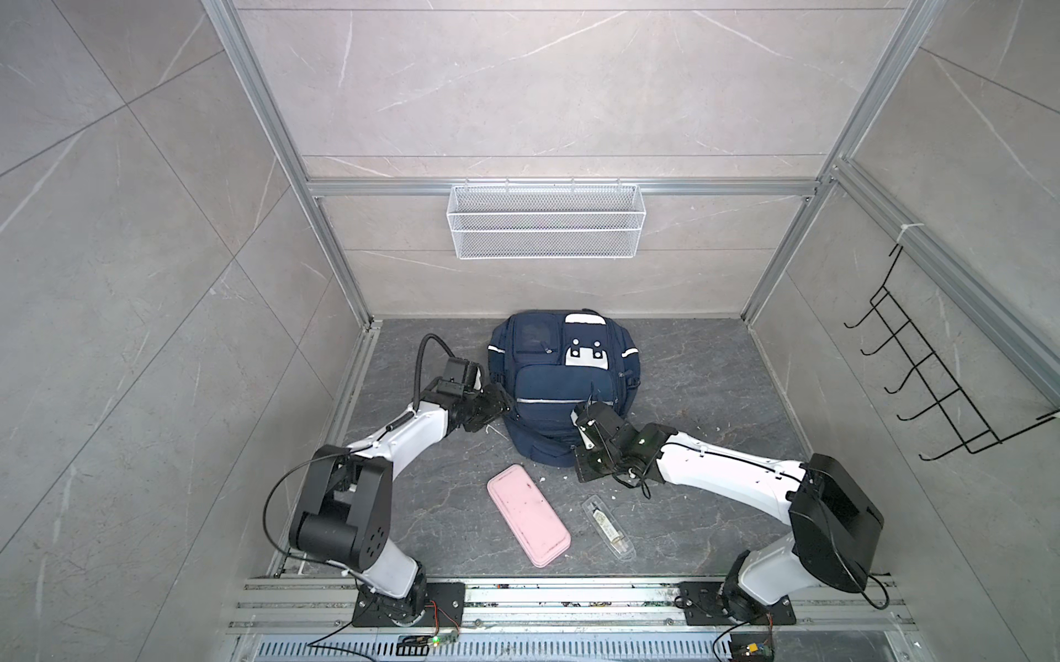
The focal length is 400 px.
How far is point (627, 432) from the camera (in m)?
0.665
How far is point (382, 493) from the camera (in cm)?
46.0
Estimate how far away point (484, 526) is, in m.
0.846
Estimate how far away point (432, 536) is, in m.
0.832
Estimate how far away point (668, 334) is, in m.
1.195
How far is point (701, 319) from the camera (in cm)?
123.6
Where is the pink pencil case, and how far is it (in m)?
(541, 532), 0.809 m
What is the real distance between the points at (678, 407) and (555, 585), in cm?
51.5
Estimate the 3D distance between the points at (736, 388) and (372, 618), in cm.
97.8
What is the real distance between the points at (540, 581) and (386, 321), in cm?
85.5
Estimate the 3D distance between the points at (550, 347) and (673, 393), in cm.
34.5
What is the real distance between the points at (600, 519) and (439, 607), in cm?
34.8
